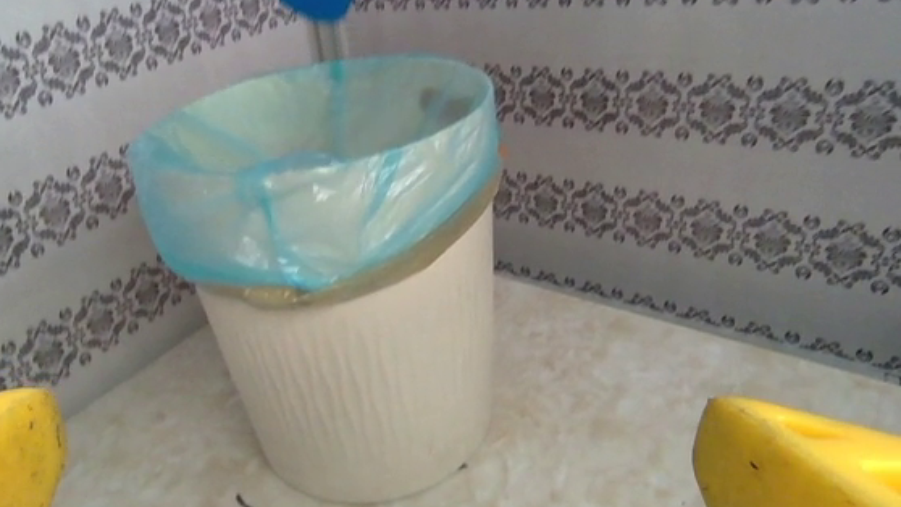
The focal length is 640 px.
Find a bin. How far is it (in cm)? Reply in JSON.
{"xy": [368, 349], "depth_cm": 42.0}
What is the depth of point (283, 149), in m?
0.589
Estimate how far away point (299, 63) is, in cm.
84.6
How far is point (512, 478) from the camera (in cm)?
50.4
